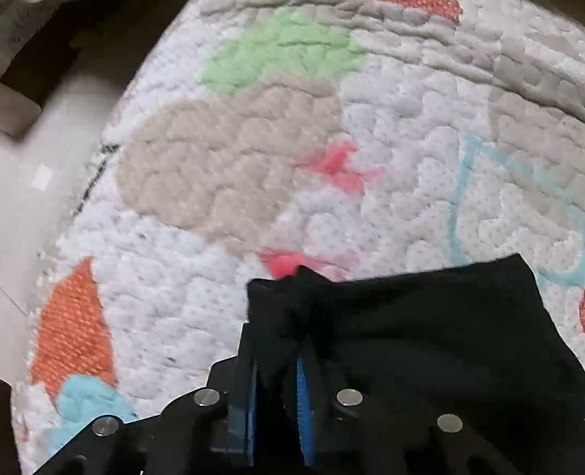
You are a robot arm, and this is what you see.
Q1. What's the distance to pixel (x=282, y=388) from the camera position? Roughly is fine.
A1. 0.10 meters

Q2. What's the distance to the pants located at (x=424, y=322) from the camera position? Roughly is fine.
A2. 0.12 meters

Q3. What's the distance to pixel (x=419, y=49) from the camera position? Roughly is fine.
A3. 0.17 meters

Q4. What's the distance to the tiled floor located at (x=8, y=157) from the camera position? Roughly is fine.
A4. 0.75 meters

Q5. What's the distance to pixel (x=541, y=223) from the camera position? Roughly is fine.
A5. 0.13 meters

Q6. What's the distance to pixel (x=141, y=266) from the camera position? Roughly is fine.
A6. 0.16 meters

